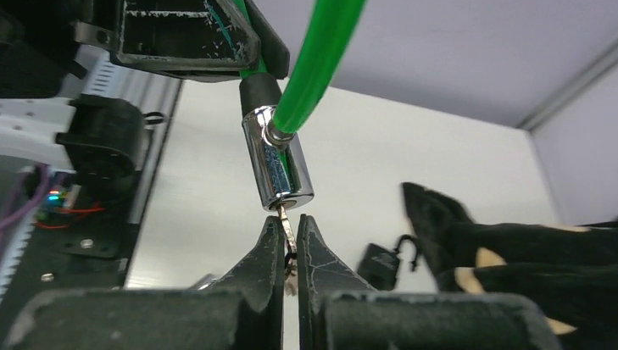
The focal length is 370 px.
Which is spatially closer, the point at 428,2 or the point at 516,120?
the point at 428,2

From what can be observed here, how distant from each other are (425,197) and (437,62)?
266mm

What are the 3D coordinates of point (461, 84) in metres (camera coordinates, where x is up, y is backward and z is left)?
(0.179, -0.734, -0.301)

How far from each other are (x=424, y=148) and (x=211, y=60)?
57.1 centimetres

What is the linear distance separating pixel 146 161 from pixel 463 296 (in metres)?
0.54

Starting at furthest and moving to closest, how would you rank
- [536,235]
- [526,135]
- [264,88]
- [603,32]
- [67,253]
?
1. [526,135]
2. [603,32]
3. [536,235]
4. [67,253]
5. [264,88]

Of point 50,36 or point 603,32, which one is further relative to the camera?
point 603,32

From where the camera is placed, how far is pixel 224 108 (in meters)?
0.60

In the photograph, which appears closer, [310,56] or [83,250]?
[310,56]

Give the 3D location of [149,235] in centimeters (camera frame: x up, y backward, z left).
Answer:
(-7.8, -46.5, 20.6)

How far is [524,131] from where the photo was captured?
78.6 cm

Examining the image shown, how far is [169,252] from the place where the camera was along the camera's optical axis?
46.0 centimetres

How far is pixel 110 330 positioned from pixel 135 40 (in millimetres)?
182

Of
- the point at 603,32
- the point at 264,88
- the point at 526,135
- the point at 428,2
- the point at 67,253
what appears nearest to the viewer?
the point at 264,88

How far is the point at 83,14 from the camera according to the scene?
7.16 inches

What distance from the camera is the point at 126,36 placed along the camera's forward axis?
0.588 feet

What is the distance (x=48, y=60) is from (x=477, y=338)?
12.44 inches

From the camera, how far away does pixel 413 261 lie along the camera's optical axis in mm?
547

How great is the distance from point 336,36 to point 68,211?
47.1 centimetres

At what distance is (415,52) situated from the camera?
0.67 m

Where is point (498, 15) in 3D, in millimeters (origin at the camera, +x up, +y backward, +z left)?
(259, -606, -307)

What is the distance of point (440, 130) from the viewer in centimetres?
71.7

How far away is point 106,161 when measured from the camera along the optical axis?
37.2cm
